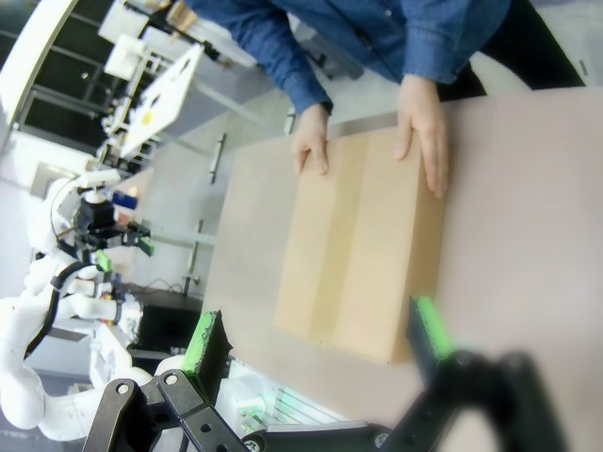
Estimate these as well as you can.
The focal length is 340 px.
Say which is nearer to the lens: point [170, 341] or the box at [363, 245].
The closer one is the box at [363, 245].
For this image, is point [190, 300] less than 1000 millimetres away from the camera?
No.
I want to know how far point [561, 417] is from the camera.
About 314 millimetres.
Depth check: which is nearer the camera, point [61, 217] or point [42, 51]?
Point [61, 217] is the nearer one.
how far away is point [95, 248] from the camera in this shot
527 millimetres.
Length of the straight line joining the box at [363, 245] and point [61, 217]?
Close to 541 millimetres.
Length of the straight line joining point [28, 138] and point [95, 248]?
5180 millimetres or so.
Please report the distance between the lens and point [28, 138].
3826 millimetres.
